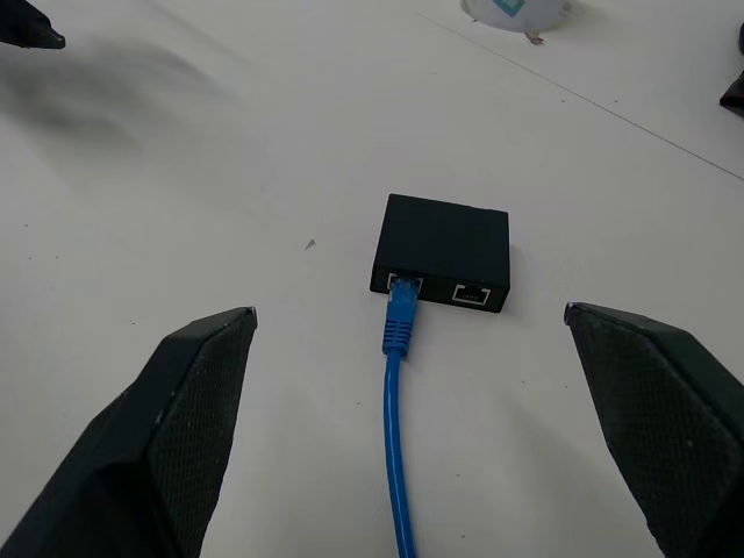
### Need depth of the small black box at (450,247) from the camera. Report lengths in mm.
192 millimetres

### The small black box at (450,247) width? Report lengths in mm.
54 millimetres

